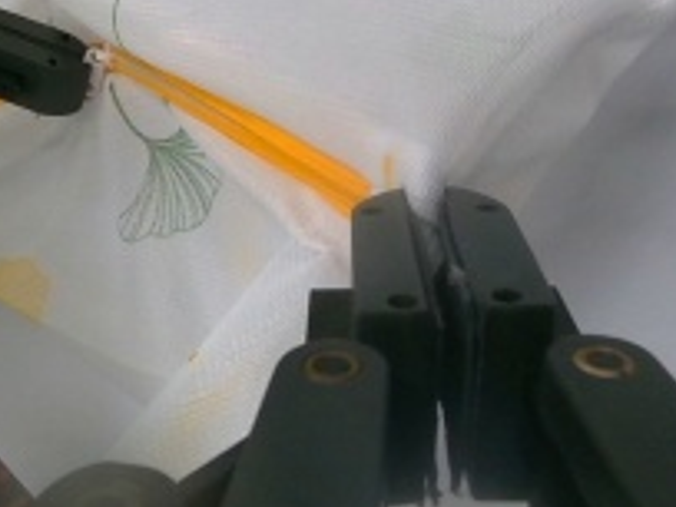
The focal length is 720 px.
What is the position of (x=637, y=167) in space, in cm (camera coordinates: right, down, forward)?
(6.2, -1.8, 14.6)

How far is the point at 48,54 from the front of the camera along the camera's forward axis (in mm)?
226

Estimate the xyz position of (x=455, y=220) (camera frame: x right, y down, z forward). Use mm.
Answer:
(16, -5, 96)

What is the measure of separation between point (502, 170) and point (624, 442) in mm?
91

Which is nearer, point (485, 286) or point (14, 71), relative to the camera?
point (485, 286)

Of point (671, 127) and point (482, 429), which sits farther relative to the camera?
point (671, 127)

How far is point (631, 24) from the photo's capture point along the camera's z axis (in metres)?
0.138

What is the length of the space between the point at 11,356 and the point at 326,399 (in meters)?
0.264

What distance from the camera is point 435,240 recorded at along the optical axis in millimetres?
105

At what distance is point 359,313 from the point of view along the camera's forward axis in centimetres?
7.9

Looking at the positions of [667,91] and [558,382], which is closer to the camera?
[558,382]

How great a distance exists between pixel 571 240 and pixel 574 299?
0.043ft

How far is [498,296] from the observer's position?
0.260 ft

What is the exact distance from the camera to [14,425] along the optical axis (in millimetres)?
280

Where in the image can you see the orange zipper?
(223,120)

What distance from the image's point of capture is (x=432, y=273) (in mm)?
96

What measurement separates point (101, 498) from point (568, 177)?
0.411 ft

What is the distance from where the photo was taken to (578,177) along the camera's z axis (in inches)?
6.06
